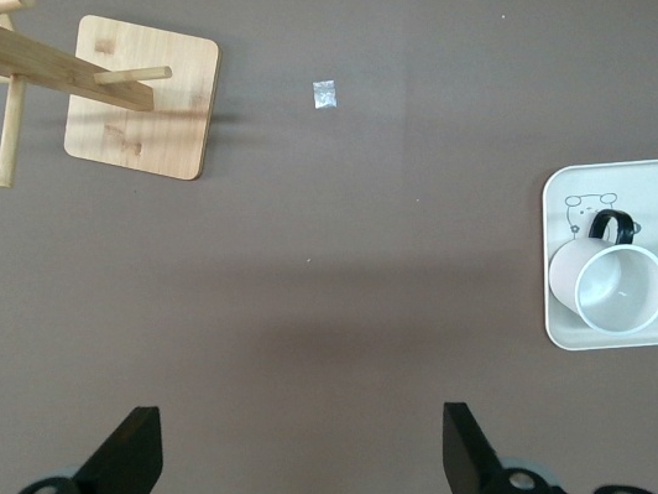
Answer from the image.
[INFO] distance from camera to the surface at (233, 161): 55.0 cm
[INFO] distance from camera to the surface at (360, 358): 58.1 cm
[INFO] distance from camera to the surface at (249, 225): 56.1 cm
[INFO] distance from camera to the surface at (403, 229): 55.5 cm
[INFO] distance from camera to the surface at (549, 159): 53.6 cm
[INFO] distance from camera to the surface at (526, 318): 56.6 cm
